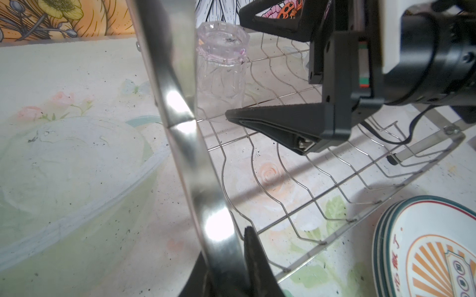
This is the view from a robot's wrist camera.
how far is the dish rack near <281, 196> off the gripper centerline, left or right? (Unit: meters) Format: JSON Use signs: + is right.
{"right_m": 0.065}
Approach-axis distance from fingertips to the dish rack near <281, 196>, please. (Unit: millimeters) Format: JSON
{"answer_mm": 100}
